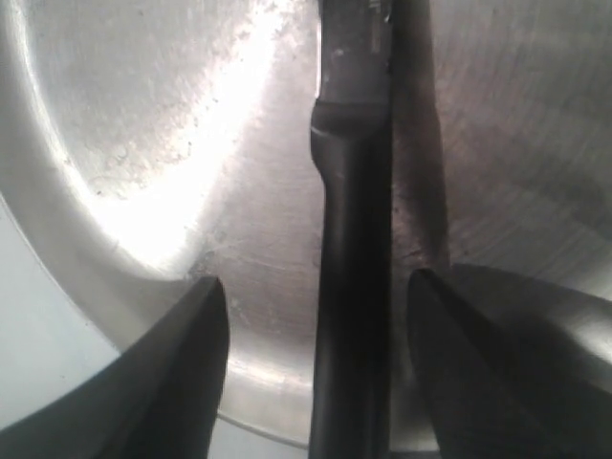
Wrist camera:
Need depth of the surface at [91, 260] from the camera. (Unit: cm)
around 17.7 cm
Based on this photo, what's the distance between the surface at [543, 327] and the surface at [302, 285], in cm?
around 6.8 cm
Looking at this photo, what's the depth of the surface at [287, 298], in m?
around 0.152 m
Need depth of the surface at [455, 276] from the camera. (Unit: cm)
around 12.8 cm
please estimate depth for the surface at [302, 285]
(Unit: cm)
around 15.0 cm
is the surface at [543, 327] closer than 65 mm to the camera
no
